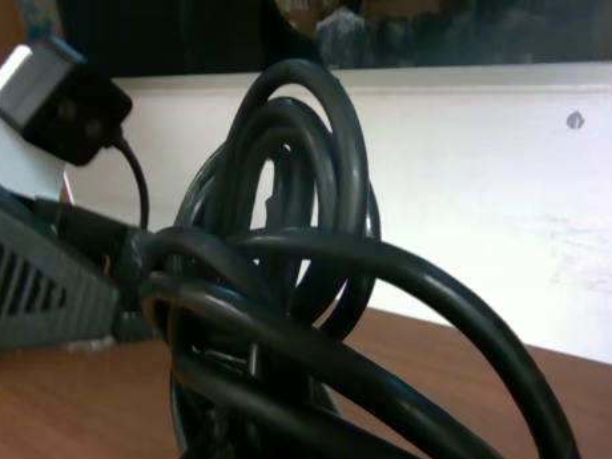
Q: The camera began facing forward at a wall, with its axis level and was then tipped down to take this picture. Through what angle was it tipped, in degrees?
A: about 25 deg
